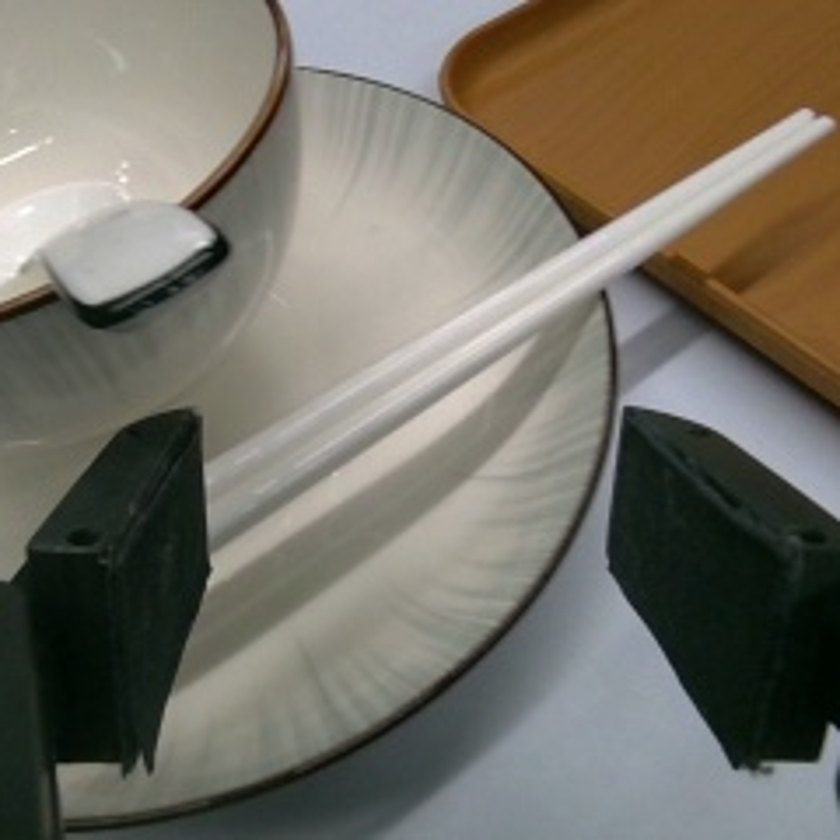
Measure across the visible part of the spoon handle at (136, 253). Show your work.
True span: about 1.6 cm
Opposite edges: (61, 292), (202, 221)
Span in pixels = sqrt((202 - 61)^2 + (292 - 221)^2) = 158 px
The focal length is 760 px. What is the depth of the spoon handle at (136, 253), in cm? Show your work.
Distance from the camera = focal length * true span / span in pixels = 760 * 1.6 / 158 = 7.7 cm
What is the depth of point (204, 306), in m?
0.120
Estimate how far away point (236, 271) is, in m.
0.122
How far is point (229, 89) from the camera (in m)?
0.156
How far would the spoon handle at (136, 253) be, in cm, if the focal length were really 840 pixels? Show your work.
Distance from the camera = focal length * true span / span in pixels = 840 * 1.6 / 158 = 8.5 cm
